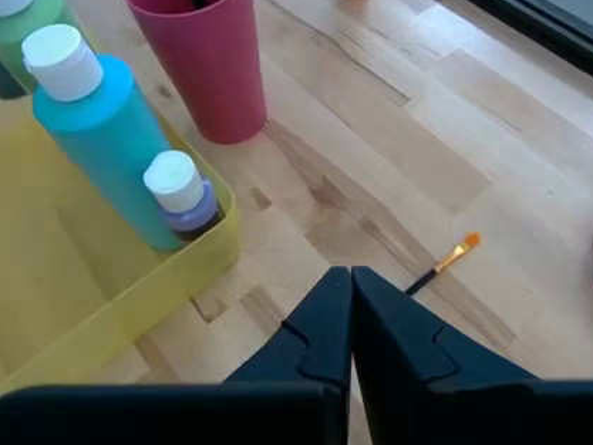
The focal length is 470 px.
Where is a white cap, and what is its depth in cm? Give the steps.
Location: (59, 57)
Edges: (38, 30), (85, 96)
Size in pixels = sqrt((85 - 38)^2 + (96 - 30)^2) = 81 px
True size: about 3.4 cm
Distance from the camera = focal length * true size / size in pixels = 470 * 3.4 / 81 = 19.7 cm
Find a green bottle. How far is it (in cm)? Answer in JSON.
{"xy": [24, 6], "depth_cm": 24.5}
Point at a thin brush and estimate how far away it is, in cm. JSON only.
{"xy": [474, 238], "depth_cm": 31.5}
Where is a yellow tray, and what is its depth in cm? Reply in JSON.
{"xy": [27, 285], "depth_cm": 32.3}
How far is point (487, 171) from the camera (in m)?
0.34
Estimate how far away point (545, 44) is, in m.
0.40
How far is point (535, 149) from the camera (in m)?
0.35
